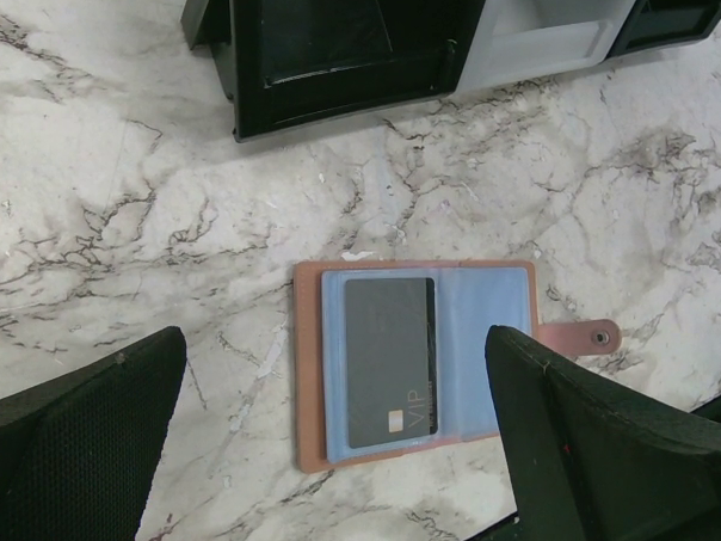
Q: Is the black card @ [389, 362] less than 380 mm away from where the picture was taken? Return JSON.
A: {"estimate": true}
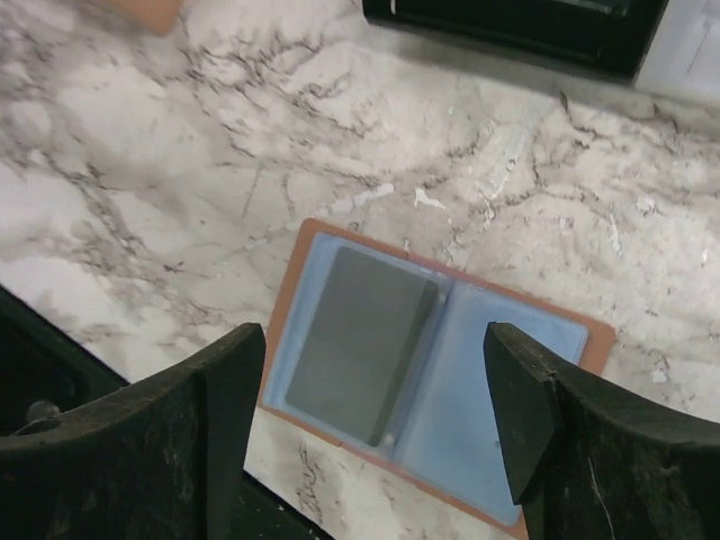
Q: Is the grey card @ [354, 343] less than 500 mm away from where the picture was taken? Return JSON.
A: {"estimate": true}
